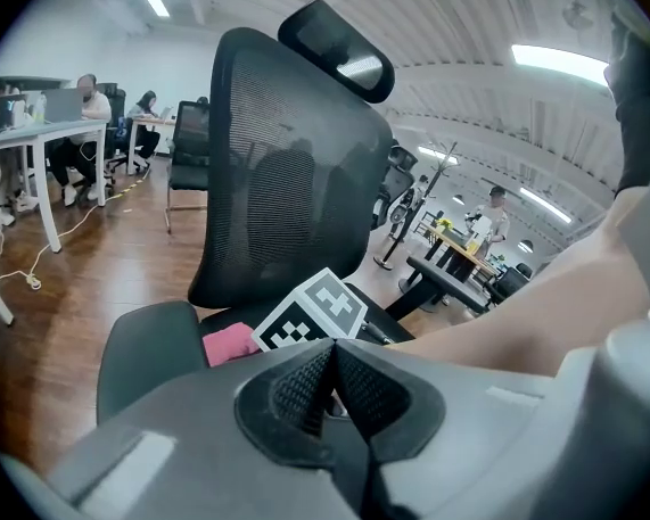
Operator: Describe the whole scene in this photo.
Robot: A wide-angle view shows an open office with a wooden floor, white walls and bright ceiling lights. A black mesh-backed office chair stands in front of a dark gripper, with a pink cloth and a cube with black-and-white patterns near its seat, and a person's bare arm reaches in from the right. In the background, people sit at white desks on the left and others stand near a table on the right.
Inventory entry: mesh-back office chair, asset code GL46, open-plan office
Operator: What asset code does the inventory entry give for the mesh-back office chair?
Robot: GL46
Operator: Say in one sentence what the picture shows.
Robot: A gripper is held in front of a black mesh office chair in a busy open office, with a person's arm reaching in from the right.
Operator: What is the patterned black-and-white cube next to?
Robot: The cube is next to a pink cloth.
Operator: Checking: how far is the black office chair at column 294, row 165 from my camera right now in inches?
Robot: Close to 12 in.
